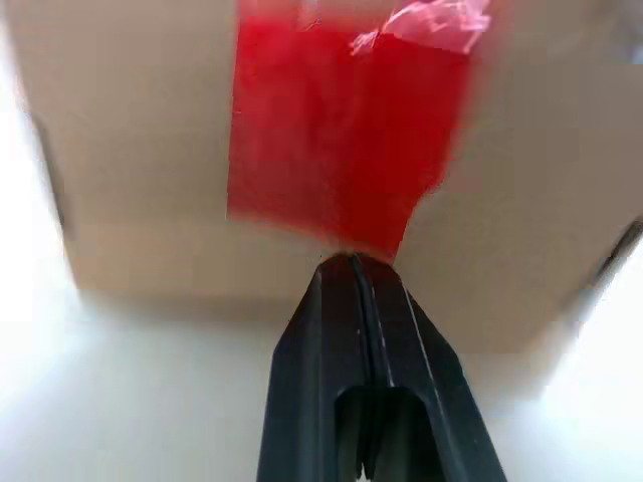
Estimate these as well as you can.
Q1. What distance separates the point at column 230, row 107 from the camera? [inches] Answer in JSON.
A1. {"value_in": 3.0}

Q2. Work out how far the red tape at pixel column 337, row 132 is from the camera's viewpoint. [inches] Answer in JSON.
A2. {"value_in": 3.0}

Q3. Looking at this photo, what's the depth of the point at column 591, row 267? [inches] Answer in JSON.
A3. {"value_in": 3.5}

